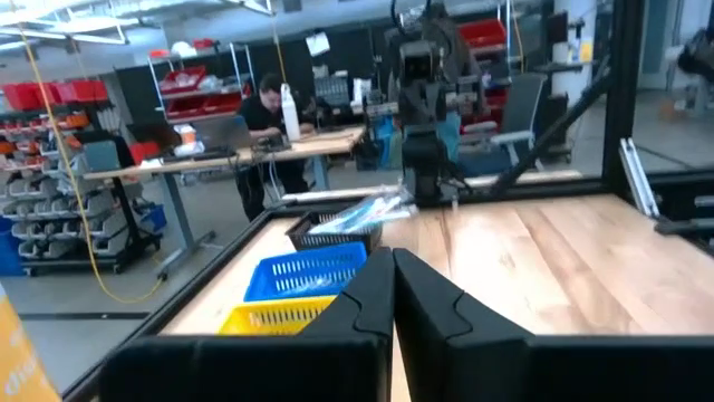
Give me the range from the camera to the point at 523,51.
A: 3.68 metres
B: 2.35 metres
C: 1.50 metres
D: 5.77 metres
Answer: A
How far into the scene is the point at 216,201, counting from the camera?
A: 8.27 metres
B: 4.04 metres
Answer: B
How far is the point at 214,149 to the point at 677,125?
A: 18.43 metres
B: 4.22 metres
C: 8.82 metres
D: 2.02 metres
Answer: B
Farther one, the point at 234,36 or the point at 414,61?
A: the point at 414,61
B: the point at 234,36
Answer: B
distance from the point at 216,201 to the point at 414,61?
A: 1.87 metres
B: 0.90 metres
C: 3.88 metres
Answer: C
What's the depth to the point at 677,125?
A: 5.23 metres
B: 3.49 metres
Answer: B
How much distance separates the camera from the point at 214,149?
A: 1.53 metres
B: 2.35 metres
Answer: B
